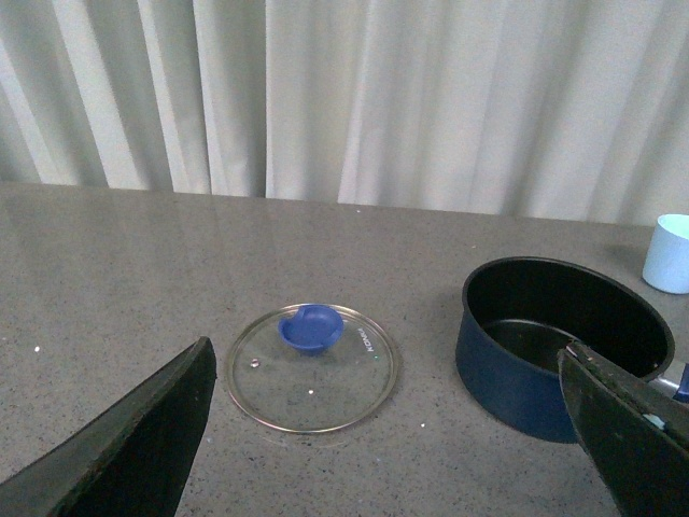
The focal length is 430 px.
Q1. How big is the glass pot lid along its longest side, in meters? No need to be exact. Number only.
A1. 0.17

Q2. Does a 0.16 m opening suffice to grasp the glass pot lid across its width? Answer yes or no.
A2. Yes.

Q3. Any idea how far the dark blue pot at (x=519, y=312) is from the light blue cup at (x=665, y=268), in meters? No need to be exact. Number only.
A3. 0.22

